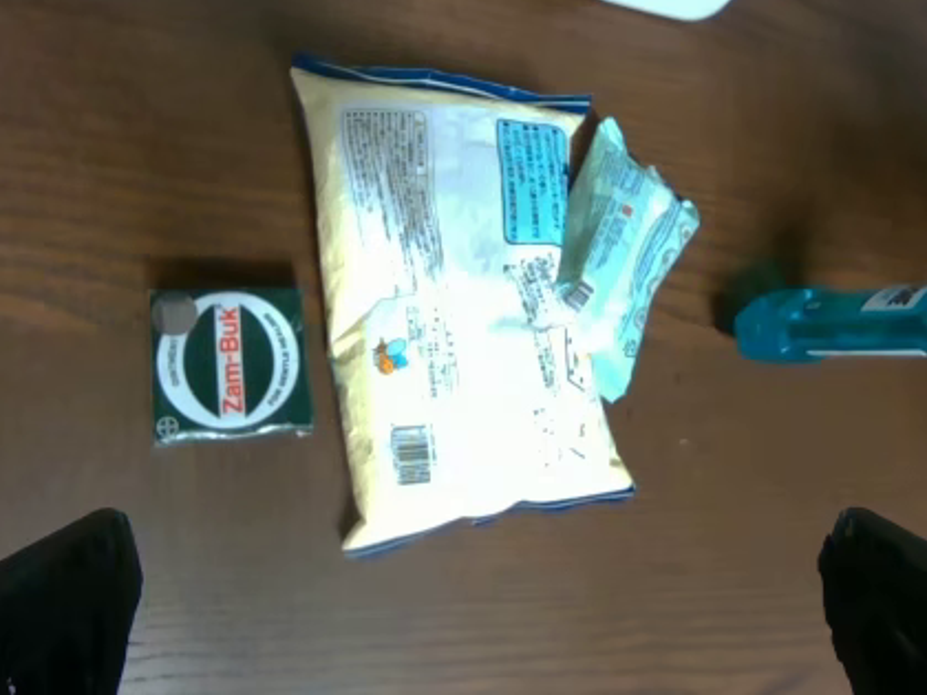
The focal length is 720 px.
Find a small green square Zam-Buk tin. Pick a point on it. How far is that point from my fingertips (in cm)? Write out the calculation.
Where the fingertips would meet: at (467, 552), depth ≈ 9.5 cm
Small green square Zam-Buk tin: at (230, 332), depth ≈ 29.4 cm
Forward = object depth − fingertip depth = 29.4 − 9.5 = 19.9 cm
Right of the fingertips ≈ -9.9 cm
Down from the fingertips ≈ -2.0 cm
Total distance = √(forward² + right² + down²) = √(19.9² + (-9.9)² + (-2.0)²) = 22.3 cm
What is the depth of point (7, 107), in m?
0.302
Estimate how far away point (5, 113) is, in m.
0.301
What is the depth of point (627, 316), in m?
0.359
